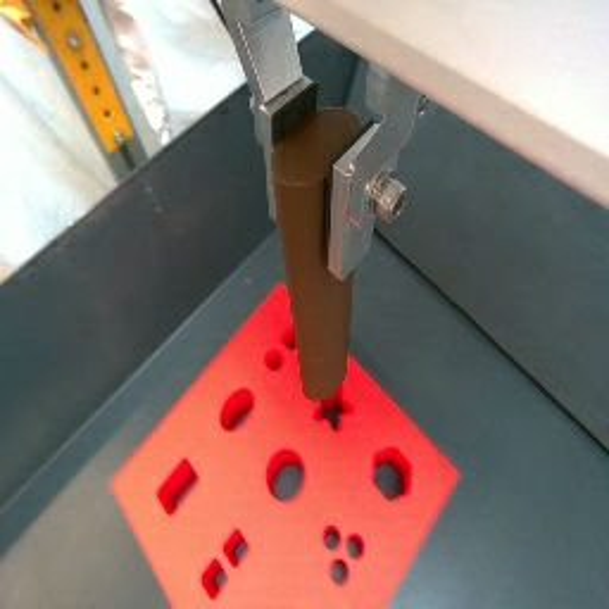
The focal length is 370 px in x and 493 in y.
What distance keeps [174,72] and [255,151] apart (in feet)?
0.440

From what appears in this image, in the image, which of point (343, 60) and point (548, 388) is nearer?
point (548, 388)

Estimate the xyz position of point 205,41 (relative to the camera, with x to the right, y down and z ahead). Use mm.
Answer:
(-118, -252, 471)

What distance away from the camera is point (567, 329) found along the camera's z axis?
372 mm

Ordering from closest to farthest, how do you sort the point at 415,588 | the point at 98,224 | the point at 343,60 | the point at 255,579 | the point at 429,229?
the point at 255,579 < the point at 415,588 < the point at 98,224 < the point at 429,229 < the point at 343,60

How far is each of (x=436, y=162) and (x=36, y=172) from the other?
1.547 ft

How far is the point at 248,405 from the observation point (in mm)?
398

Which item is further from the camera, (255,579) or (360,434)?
(360,434)

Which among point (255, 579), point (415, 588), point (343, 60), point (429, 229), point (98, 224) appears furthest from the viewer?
point (343, 60)

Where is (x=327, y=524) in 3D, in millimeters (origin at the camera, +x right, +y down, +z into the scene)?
(25, 143, 319)

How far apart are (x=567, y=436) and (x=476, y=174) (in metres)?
0.226

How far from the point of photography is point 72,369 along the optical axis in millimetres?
393

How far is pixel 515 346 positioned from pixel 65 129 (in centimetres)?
54.5

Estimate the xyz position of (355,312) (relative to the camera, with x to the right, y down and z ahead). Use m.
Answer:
(0.071, 0.008, 0.453)

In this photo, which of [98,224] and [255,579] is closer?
[255,579]

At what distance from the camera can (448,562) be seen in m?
0.343

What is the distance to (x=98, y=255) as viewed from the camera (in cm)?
37.1

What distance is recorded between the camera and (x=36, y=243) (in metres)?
0.442

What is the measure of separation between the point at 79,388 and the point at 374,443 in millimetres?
319

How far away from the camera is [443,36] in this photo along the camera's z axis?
66mm

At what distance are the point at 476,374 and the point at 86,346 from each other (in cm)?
42.7

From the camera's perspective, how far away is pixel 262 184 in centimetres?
47.0

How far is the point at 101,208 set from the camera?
0.359m
